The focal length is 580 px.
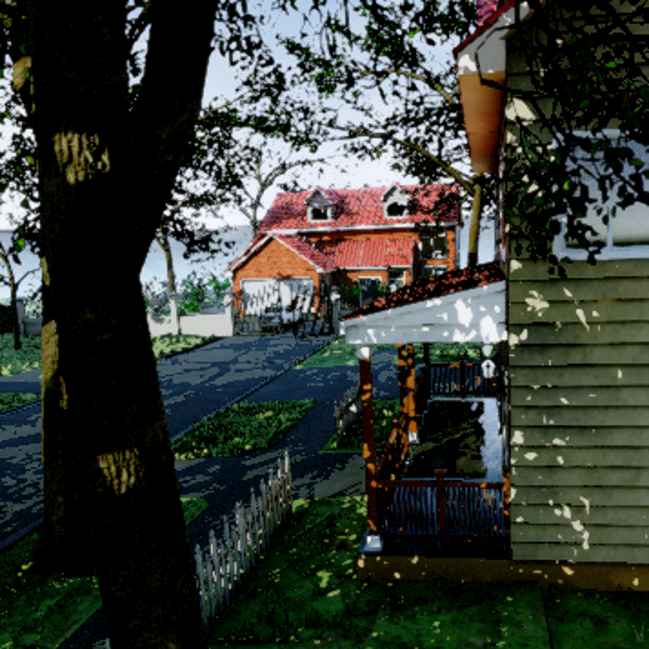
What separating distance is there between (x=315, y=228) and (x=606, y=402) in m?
41.0

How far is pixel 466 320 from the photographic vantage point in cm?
675

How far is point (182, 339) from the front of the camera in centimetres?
3375

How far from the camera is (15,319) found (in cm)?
3171

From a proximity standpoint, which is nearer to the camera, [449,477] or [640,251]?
[640,251]

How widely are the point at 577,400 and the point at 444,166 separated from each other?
2444cm

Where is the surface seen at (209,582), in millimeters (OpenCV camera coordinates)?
(-1324, 3100, 7096)

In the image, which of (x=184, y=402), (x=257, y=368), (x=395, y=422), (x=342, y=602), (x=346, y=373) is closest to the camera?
(x=342, y=602)

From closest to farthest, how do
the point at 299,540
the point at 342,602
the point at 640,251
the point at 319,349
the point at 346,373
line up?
the point at 640,251 → the point at 342,602 → the point at 299,540 → the point at 346,373 → the point at 319,349

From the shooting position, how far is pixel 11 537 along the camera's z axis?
34.8 feet

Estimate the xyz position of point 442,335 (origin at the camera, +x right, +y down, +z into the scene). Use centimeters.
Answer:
(145, 14, 687)

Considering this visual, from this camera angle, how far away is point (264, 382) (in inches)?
835

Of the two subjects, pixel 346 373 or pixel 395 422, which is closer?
pixel 395 422

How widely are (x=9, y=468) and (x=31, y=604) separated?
6.79m

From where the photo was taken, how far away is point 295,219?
47.4m

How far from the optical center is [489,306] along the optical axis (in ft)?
21.8

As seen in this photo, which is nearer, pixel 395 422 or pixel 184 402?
pixel 395 422

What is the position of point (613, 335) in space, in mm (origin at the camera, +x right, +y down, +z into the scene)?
(3337, 124, 6287)

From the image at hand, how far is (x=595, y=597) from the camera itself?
21.4 feet

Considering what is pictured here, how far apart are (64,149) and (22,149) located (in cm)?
4304

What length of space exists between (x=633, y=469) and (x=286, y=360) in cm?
1975

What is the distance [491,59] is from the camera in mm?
6041

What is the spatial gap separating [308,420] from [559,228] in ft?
37.2
